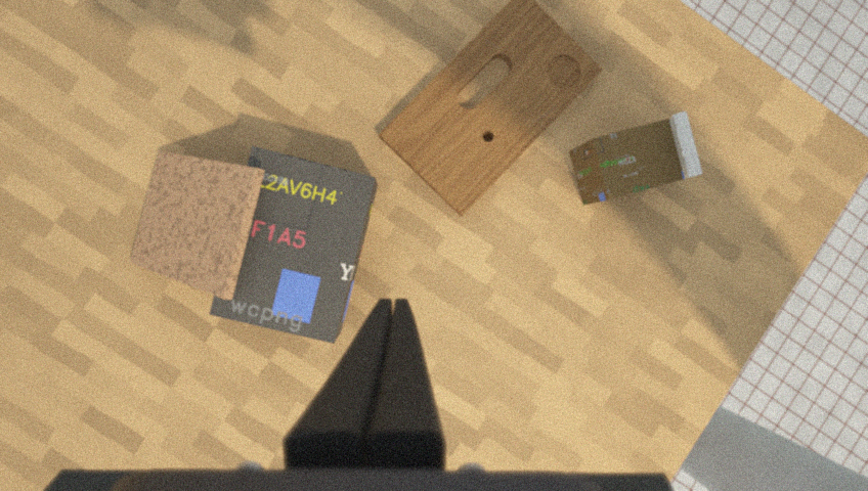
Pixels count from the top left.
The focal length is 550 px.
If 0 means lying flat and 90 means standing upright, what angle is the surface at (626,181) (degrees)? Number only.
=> 0
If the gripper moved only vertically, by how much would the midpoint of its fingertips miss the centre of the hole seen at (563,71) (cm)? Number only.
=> 20
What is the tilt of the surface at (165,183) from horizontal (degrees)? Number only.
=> 36
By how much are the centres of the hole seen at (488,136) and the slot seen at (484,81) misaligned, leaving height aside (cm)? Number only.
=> 4
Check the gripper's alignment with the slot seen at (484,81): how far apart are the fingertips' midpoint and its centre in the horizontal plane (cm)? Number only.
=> 16
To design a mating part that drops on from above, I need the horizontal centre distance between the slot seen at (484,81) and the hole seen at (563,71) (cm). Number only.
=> 6
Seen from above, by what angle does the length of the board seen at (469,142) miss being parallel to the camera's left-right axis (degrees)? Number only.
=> 46
